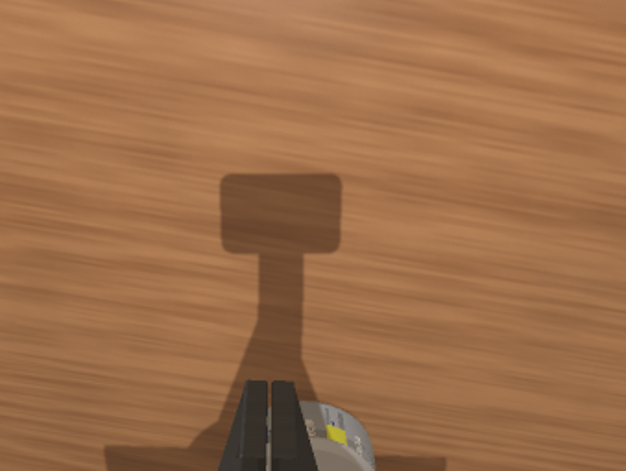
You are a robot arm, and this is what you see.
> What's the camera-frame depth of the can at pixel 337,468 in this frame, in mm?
Approximately 312 mm
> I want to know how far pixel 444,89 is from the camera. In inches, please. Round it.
Approximately 10 in
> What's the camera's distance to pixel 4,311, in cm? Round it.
Approximately 29 cm
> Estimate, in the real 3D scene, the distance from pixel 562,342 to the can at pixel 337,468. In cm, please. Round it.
Approximately 15 cm
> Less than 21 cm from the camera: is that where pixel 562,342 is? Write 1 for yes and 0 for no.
0
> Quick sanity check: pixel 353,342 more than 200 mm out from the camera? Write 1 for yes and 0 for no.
1
